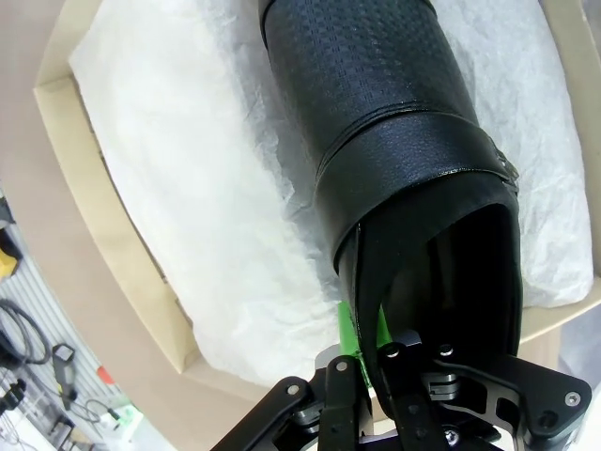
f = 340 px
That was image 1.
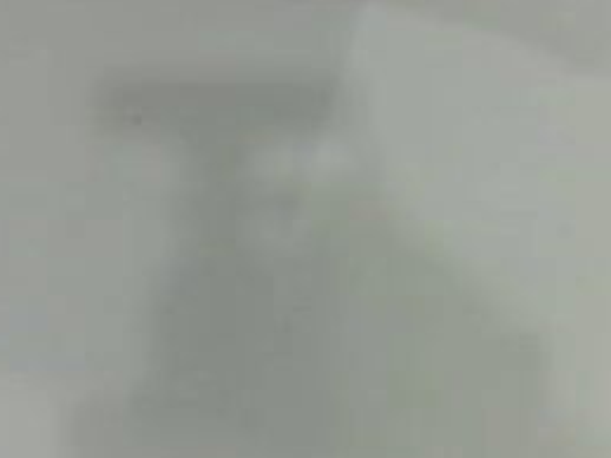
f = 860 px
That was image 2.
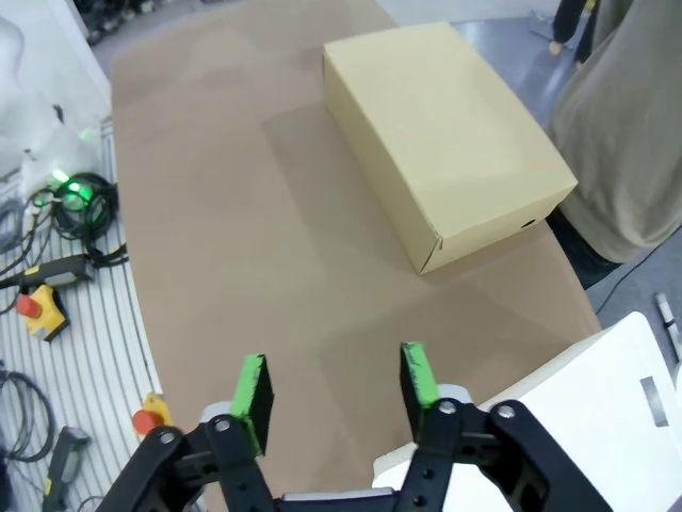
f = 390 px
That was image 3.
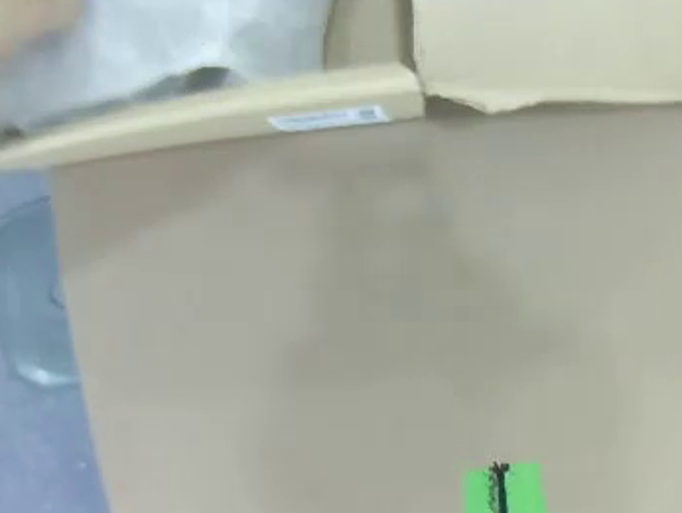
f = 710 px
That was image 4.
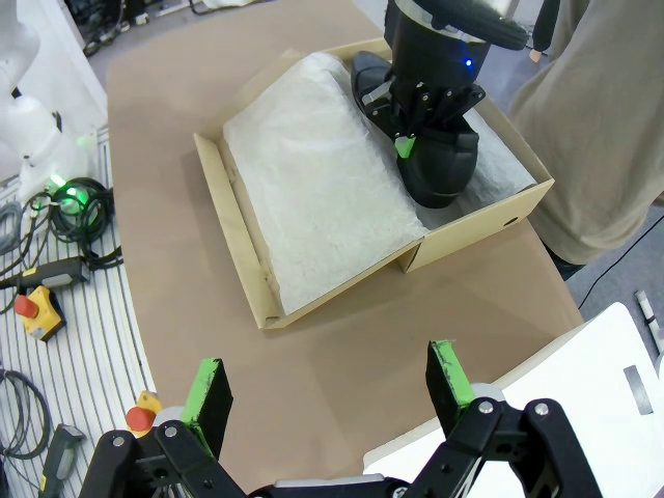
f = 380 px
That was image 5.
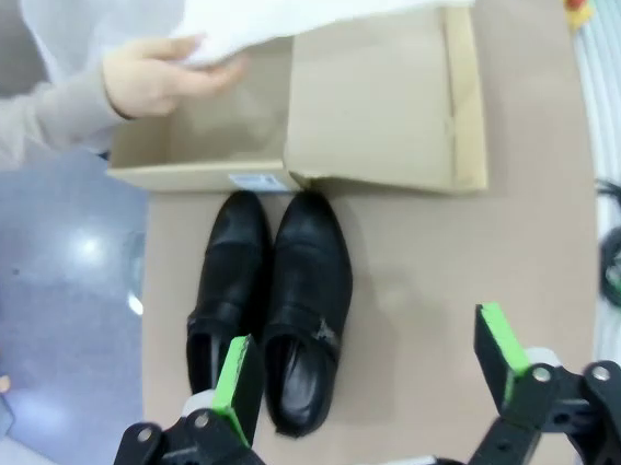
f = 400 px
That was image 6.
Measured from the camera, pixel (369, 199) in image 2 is 27.3 centimetres away.
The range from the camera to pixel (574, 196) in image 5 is 55.0 centimetres.
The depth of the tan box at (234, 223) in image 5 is 50.0 centimetres.
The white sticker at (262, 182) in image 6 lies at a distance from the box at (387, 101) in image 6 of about 16.2 centimetres.
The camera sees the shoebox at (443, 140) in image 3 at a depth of 43.1 centimetres.
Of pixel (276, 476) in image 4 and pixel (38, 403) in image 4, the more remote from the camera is pixel (38, 403) in image 4.
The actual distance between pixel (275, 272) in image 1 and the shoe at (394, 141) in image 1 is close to 12.4 centimetres.
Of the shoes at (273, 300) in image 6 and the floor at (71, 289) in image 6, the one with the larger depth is the floor.
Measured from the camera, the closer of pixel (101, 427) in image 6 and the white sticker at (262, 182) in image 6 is the white sticker at (262, 182) in image 6.
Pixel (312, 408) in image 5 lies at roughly 43.3 centimetres from the camera.
